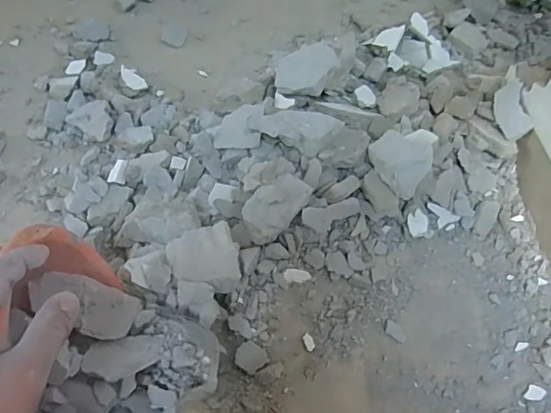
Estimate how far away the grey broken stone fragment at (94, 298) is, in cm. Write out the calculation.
Edge pixels: (29, 282), (131, 325)
Actual size ≈ 10.5 cm
Size in the image = √((131 − 29)² + (325 − 282)²) = 111 px
Focal length ≈ 490 px
Distance = focal length × actual size / size in the image = 490 × 10.5 / 111 = 46.4 cm
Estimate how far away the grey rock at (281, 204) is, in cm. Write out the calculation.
Edge pixels: (303, 181), (252, 240)
Actual size ≈ 9.7 cm
Size in the image = √((303 − 252)² + (240 − 181)²) = 78 px
Distance = focal length × actual size / size in the image = 490 × 9.7 / 78 = 60.9 cm
